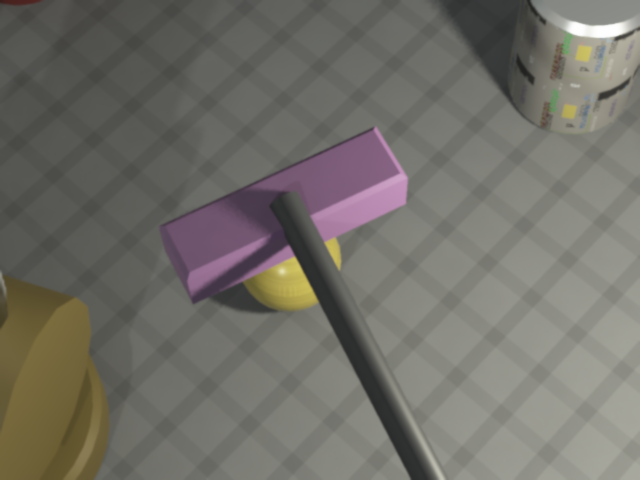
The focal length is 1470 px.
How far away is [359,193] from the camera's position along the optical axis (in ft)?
1.771

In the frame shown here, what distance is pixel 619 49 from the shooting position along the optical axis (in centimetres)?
79.7

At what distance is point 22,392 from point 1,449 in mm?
27

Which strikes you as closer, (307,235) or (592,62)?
(307,235)

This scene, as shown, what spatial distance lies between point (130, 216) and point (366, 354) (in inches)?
14.48

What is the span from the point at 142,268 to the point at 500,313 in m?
0.206

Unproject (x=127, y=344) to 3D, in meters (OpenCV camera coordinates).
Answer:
(-0.108, 0.059, 0.824)

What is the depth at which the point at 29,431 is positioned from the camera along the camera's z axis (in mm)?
695

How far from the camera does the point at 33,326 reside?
67.2 cm

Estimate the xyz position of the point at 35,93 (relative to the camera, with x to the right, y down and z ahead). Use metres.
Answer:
(-0.174, -0.090, 0.899)

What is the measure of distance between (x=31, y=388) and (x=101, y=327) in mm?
151

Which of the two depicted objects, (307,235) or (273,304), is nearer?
(307,235)

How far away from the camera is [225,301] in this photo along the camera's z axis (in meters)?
0.835

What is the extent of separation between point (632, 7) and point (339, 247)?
0.204m

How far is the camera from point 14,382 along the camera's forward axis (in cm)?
65.7

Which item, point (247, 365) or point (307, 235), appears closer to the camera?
point (307, 235)

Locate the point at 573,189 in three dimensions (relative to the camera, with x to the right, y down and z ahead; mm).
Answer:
(148, -30, 861)

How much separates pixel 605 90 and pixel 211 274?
374 mm

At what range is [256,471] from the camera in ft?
2.592

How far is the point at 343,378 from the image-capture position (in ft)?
2.665

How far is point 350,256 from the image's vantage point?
84.5cm
